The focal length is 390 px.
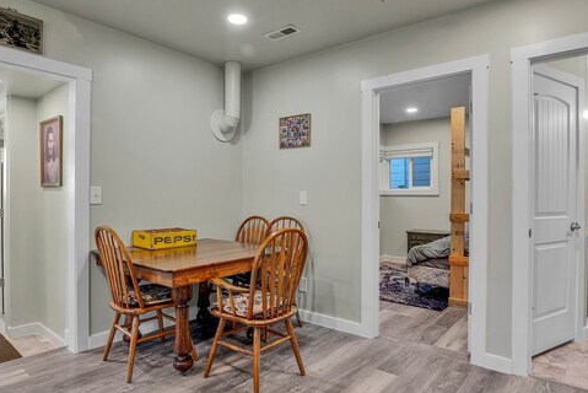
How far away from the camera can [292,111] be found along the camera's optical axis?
3570 millimetres

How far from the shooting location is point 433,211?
6.31 meters

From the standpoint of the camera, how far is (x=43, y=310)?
339 centimetres

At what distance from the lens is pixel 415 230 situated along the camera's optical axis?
20.8ft

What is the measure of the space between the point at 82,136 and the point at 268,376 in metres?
2.08

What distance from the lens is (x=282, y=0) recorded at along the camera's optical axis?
2519mm

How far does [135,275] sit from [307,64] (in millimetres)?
2266

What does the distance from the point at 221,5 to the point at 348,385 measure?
2.54 metres

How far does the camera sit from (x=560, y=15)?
226 cm

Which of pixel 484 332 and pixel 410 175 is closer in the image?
pixel 484 332

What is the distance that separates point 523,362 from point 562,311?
0.78 m

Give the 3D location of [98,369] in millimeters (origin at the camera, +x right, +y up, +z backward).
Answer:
(-1255, -1111, -2527)

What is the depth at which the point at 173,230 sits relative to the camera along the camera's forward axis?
314 centimetres

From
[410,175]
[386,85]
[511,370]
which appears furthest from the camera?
[410,175]

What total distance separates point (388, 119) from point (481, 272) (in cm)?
435

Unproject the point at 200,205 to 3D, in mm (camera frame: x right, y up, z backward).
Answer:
(-862, -86, -3621)

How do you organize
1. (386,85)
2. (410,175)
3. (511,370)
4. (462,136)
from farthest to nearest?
(410,175) > (462,136) > (386,85) > (511,370)

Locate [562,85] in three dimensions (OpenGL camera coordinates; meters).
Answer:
(1.97, 0.81, -2.82)

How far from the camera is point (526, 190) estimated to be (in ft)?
7.79

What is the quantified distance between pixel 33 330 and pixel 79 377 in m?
1.40

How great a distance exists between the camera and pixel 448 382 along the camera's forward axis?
7.70ft

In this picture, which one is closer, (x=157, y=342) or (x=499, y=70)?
(x=499, y=70)
